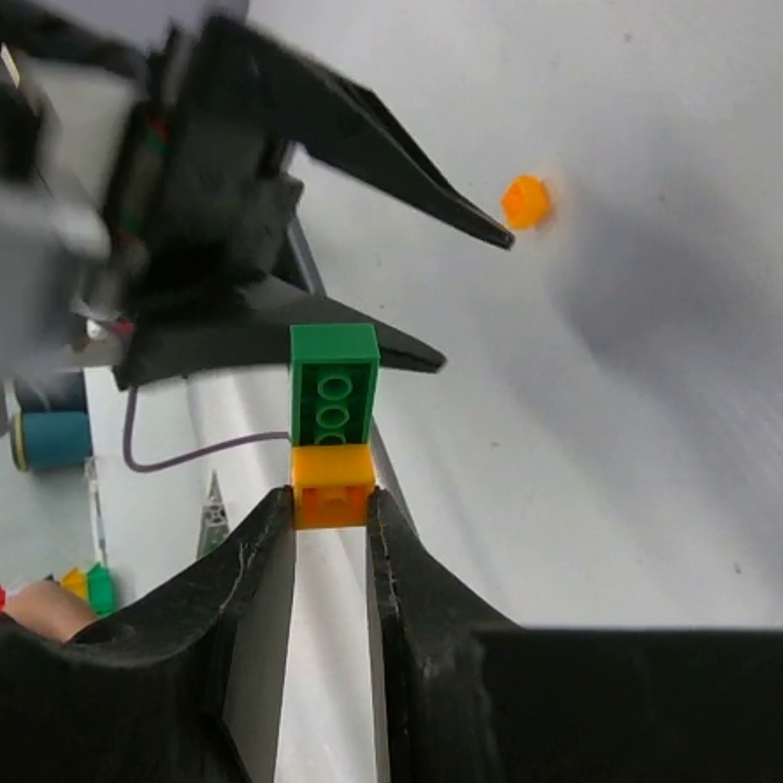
Rotate the picture so its left edge becomes the top. Is the orange lego at (332, 474) now below or above the green lego at (102, 580)? Format: JSON
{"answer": "below"}
Suppose wrapping paper unrolled sideways across the frame reached the green lego at (102, 580) first and the orange lego at (332, 474) second. Which edge, left or right, did it start at? Format: JSON
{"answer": "left"}
If the camera moved only as far as the green lego at (102, 580) is away, would it still fall short of the green brick at (336, 359)? Format: JSON
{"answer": "no"}
